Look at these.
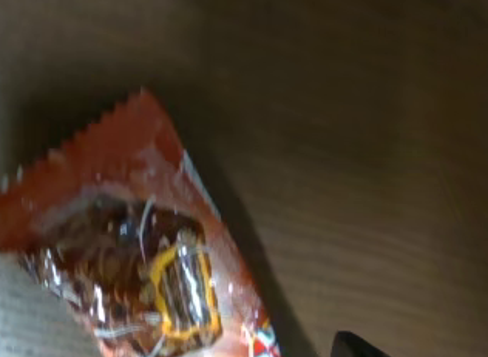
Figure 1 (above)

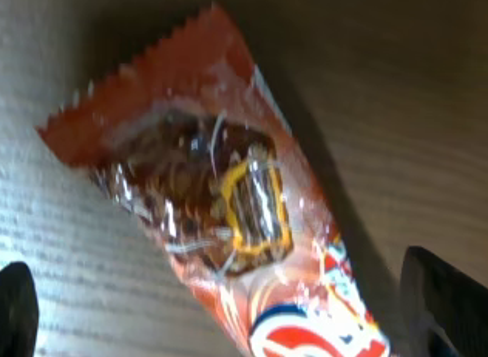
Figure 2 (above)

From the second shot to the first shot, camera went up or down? up
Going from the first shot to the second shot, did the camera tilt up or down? down
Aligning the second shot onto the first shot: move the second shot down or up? down
